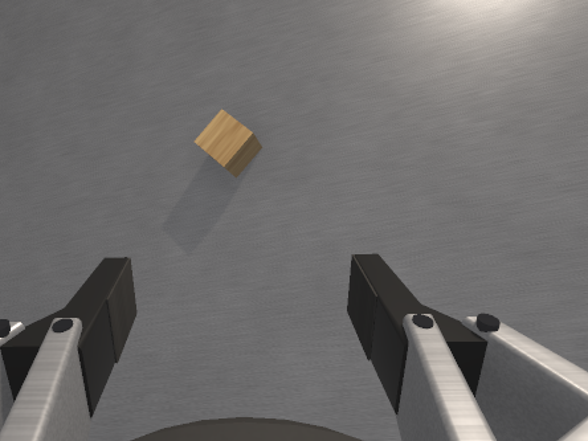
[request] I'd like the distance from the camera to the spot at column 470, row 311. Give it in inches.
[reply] About 11.8 in
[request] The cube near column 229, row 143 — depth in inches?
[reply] About 11.9 in
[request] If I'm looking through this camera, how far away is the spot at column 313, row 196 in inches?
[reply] About 12.8 in
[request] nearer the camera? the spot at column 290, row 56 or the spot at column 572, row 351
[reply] The spot at column 572, row 351
